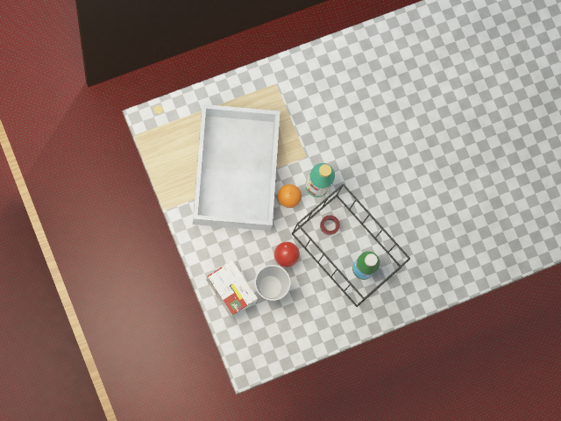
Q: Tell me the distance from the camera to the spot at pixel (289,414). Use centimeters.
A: approximately 432 cm
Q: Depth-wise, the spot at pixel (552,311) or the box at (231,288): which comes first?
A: the box at (231,288)
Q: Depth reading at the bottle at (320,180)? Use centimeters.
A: approximately 362 cm
